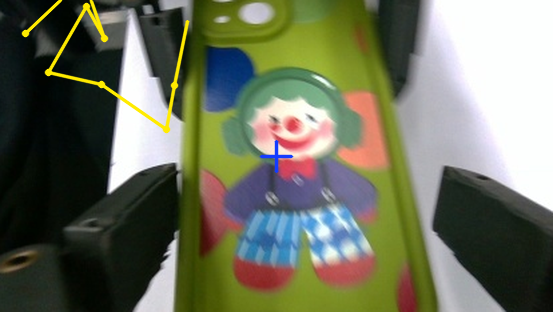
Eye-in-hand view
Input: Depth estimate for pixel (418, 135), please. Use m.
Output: 0.182 meters
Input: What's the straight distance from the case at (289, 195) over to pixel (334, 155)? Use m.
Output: 0.018 meters
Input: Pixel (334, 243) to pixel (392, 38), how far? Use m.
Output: 0.069 meters
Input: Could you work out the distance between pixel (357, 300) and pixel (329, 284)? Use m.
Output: 0.008 meters
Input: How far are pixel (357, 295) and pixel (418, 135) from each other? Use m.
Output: 0.139 meters
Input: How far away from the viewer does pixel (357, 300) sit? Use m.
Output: 0.071 meters
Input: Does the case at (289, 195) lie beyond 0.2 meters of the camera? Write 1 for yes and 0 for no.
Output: 0
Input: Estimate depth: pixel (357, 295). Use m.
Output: 0.071 meters
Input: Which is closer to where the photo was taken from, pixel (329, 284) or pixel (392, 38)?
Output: pixel (329, 284)
